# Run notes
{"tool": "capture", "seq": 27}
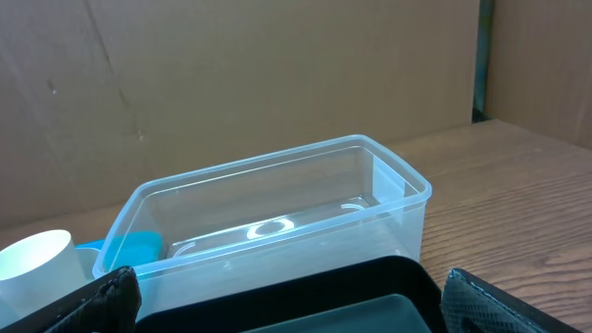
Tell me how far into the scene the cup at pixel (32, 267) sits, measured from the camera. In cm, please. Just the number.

28.9

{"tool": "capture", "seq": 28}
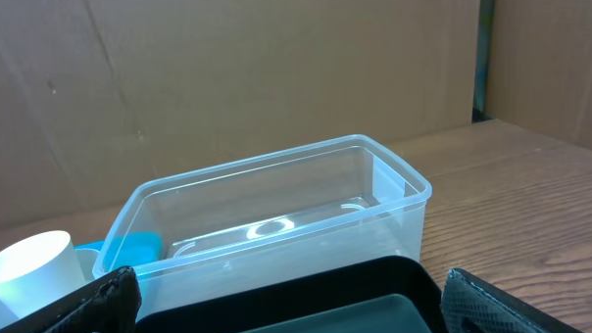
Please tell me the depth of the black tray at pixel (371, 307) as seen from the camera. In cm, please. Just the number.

30.2

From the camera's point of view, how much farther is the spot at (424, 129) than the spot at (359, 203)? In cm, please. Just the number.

19.6

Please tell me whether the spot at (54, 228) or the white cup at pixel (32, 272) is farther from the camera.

spot at (54, 228)

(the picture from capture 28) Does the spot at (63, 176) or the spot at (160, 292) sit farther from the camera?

spot at (63, 176)

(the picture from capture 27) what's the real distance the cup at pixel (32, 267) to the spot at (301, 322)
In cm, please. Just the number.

25.7

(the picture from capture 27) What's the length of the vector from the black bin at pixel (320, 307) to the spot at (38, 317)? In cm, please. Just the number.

27.4

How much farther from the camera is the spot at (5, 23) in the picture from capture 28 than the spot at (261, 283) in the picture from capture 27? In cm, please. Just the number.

16.2

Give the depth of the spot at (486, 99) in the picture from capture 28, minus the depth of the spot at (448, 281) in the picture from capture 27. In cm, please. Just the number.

58.6

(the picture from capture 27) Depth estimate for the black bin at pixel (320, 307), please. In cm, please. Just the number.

30.3

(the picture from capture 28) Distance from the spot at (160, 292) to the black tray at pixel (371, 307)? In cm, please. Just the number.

19.6

